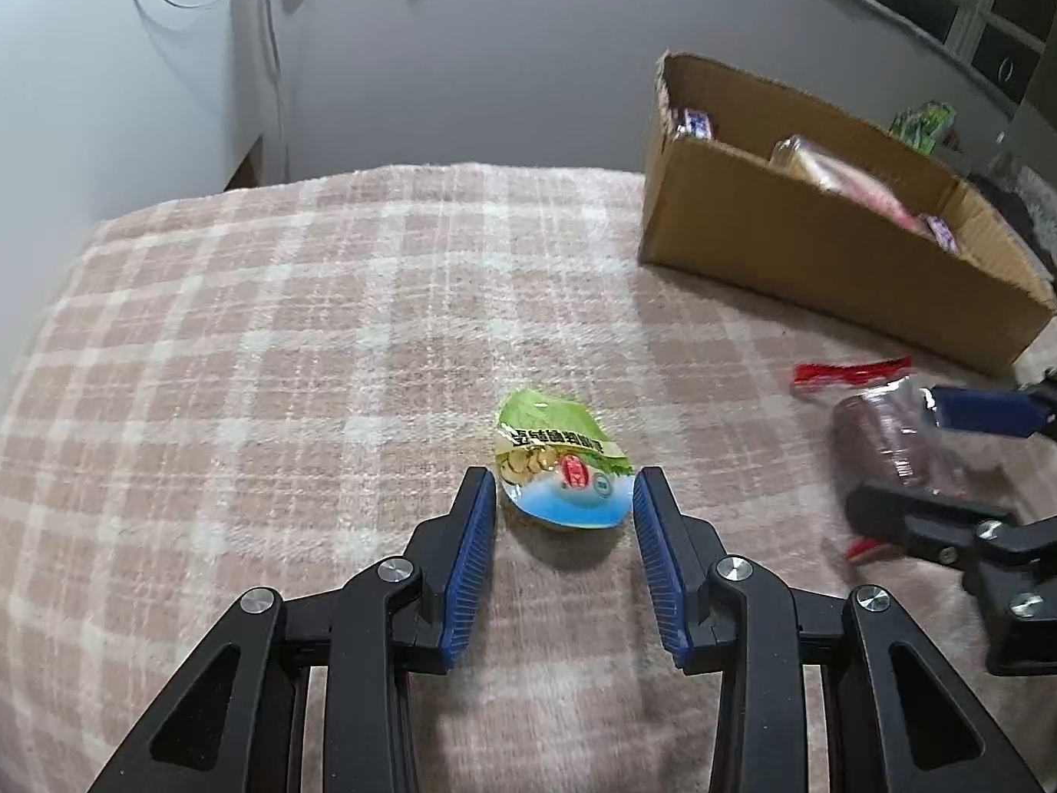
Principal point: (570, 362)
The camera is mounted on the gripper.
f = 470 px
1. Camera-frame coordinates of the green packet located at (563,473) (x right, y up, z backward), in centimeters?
(-0.1, -2.9, -11.7)
